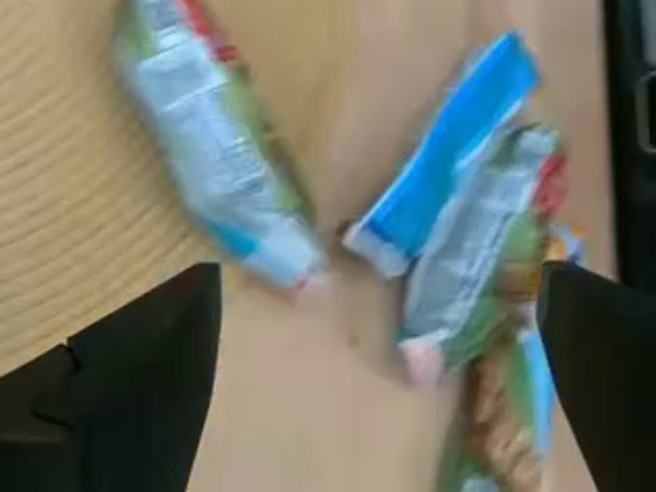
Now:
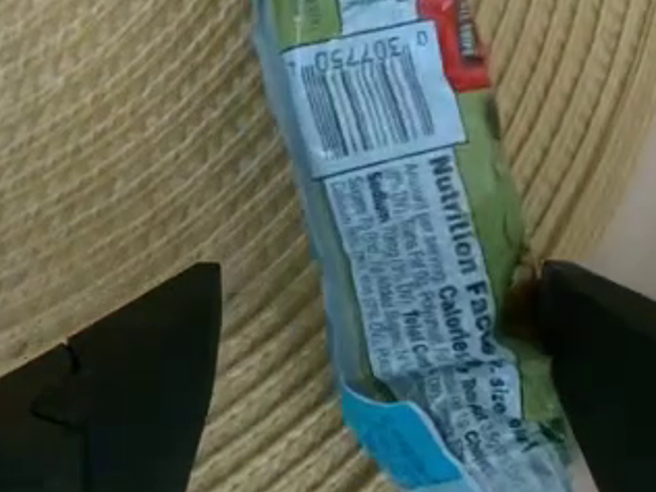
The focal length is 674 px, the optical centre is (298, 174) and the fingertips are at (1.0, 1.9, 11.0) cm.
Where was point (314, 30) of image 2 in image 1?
[149, 52]
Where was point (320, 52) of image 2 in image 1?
[154, 61]
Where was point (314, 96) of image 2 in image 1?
[152, 81]
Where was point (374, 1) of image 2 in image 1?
[171, 33]
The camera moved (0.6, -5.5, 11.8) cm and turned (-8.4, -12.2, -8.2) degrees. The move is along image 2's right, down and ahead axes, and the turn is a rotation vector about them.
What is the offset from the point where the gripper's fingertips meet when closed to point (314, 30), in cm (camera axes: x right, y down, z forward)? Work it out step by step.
In image 1: (149, 52)
Lens distortion: small
Corrected for the turn = (149, 52) rotated by (8.4, 12.2, 8.2) degrees = (318, -60)
Parallax in y = -60 − 30 = -90 px
Pixels from centre = -60 − 174 = -234 px
Depth = (focal length × move down − pixels from centre × move ahead) ÷ parallax = (674 × (-5.5) − (-234) × 11.8) ÷ (-90) = (-3707 − (-2761.2)) ÷ (-90) = -945.8 ÷ (-90) = 10.5 cm
Right of the camera = (x − centre x) × depth ÷ focal length = (314 − 298) × 10.5 ÷ 674 = 0.2 cm
Down from the camera = (y − centre y) × depth ÷ focal length = (30 − 174) × 10.5 ÷ 674 = -2.2 cm
From the fingertips = (right, down, depth) − fingertips = (0.2, -2.2, 10.5) − (1.0, 1.9, 11.0) = (-0.8, -4.1, -0.5) cm
Is that point where the fingertips would close? no
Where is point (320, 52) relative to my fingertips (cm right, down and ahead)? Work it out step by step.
In image 1: (154, 61)
Lens distortion: small
Corrected for the turn = (154, 61) rotated by (8.4, 12.2, 8.2) degrees = (322, -50)
Parallax in y = -50 − 52 = -102 px
Pixels from centre = -50 − 174 = -224 px
Depth = (focal length × move down − pixels from centre × move ahead) ÷ parallax = (674 × (-5.5) − (-224) × 11.8) ÷ (-102) = (-3707 − (-2643.2)) ÷ (-102) = -1063.8 ÷ (-102) = 10.4 cm
Right of the camera = (x − centre x) × depth ÷ focal length = (320 − 298) × 10.4 ÷ 674 = 0.3 cm
Down from the camera = (y − centre y) × depth ÷ focal length = (52 − 174) × 10.4 ÷ 674 = -1.9 cm
From the fingertips = (right, down, depth) − fingertips = (0.3, -1.9, 10.4) − (1.0, 1.9, 11.0) = (-0.7, -3.8, -0.6) cm
Is that point where the fingertips would close? no
